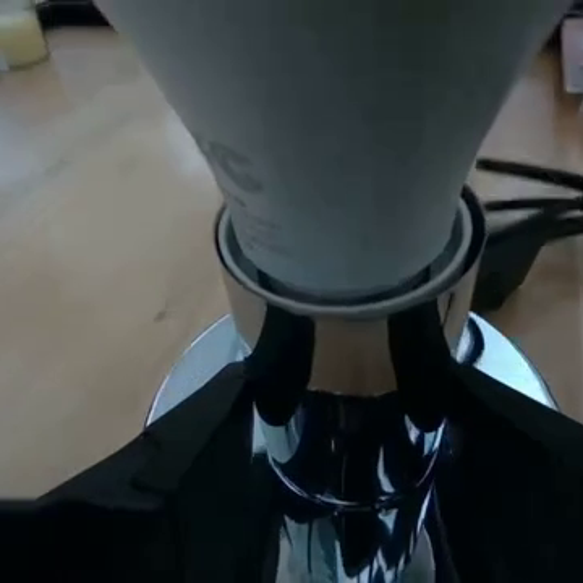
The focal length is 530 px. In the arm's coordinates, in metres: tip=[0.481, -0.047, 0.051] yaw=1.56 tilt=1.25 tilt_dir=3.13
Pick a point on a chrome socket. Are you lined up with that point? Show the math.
Chrome socket: at (342, 425)
Going straight down, the gripper lands at: (339, 499)
Error right in the image ≈ -0.003 m
Error up in the image ≈ -0.016 m (measured parallel to the ground, though from here the point appears above the landing spot)
Image right, in the arm's axes = (cos(yaw), sin(yaw)) = (cos(1.56), sin(1.56)) = (0.011, 1.000)
Image up, in the arm's axes = (-sin(yaw), cos(yaw)) = (-1.000, 0.011)
Move = error right × image right + error up × image up = -0.003 × (0.011, 1.000) + (-0.016) × (-1.000, 0.011) = (0.016, -0.003) m
Target = tip + move = (0.481, -0.047) + (0.016, -0.003) = (0.497, -0.050) m
Distance to move = √(0.016² + (-0.003)²) = 0.016 m
Lined up (within 0.02 m)? 0.016 < 0.02, so yes
